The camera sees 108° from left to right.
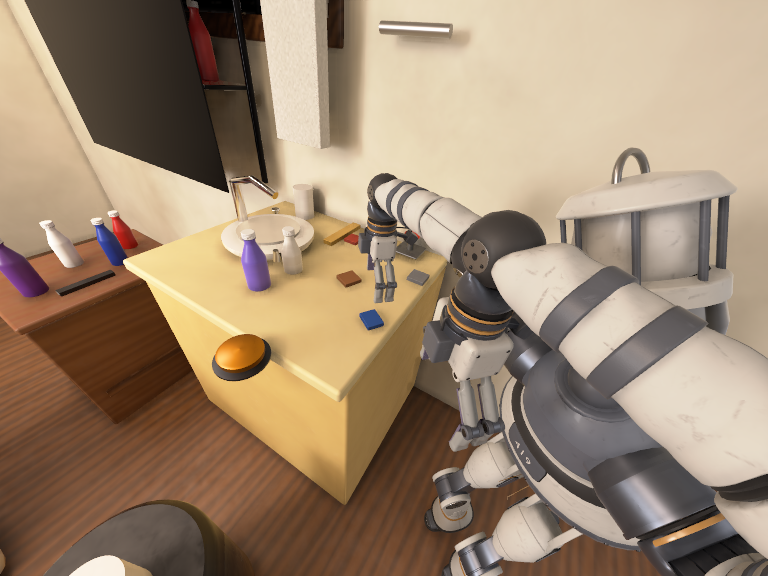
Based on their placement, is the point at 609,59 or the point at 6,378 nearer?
the point at 609,59

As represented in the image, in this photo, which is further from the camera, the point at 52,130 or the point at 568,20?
the point at 52,130

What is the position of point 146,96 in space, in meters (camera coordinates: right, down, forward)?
(-0.943, -0.760, 1.114)

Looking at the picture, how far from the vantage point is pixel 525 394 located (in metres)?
0.51

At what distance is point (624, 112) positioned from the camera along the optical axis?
658 mm

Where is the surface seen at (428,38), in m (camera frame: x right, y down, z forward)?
(0.123, -0.688, 0.774)

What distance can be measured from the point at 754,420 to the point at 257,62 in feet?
4.84

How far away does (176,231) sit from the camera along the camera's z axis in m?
2.15

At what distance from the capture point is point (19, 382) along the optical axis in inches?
55.79

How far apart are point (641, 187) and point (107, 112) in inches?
78.88

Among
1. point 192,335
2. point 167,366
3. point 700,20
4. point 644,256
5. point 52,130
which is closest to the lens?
point 644,256

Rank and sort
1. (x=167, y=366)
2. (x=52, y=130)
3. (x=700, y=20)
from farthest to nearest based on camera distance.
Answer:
1. (x=52, y=130)
2. (x=167, y=366)
3. (x=700, y=20)

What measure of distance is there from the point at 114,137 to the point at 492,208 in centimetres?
183.5

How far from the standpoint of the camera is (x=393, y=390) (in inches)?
43.75

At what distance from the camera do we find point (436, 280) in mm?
1043

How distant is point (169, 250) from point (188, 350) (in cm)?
43.4

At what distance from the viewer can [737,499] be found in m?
0.13

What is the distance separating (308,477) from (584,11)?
1718 mm

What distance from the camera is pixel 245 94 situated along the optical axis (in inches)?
46.41

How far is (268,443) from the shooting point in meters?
1.26

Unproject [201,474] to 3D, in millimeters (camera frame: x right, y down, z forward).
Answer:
(-768, 785, 1181)

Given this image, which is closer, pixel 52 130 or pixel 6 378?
pixel 6 378

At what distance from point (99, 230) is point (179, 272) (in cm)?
57.1
